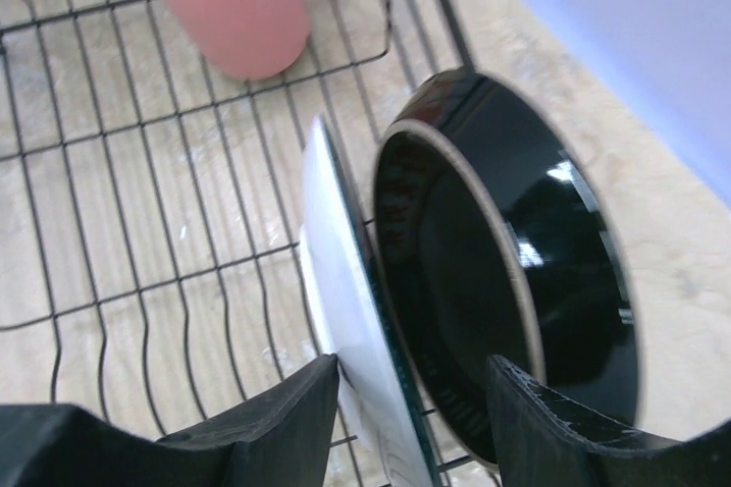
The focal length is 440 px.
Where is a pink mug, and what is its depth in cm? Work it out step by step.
Pixel: (247, 33)
Edges: (192, 39), (306, 39)
Span in pixels = 306 − 192 = 114 px
Real span ≈ 7.4 cm
Depth = focal length × real span / span in pixels = 440 × 7.4 / 114 = 28.6 cm
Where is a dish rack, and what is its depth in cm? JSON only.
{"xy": [145, 325], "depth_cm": 30.4}
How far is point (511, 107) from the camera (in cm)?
15.0
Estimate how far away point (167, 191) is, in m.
0.32
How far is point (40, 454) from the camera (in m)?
0.03
